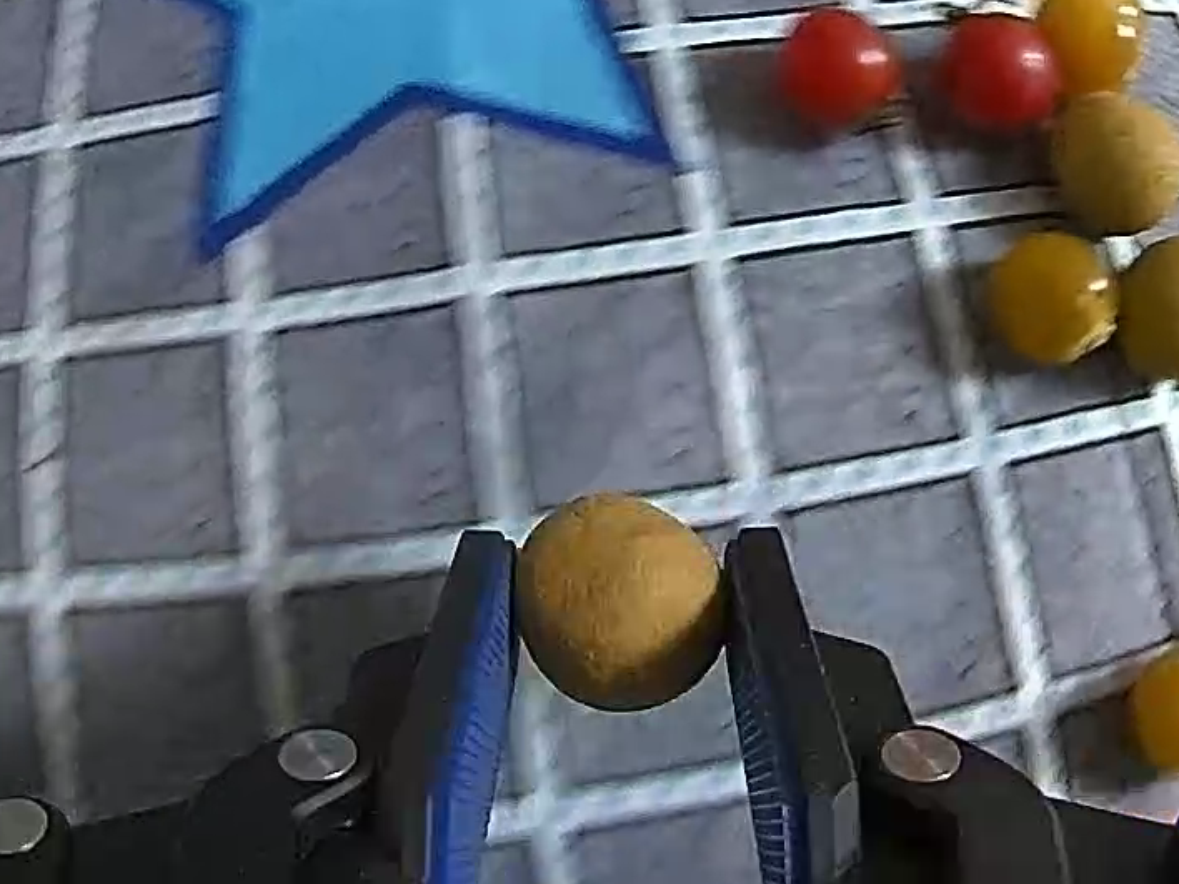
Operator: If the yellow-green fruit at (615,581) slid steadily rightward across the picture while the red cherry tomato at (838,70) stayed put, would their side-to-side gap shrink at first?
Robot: Yes.
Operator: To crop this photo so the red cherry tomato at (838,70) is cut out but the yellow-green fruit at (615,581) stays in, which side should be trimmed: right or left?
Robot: Right.
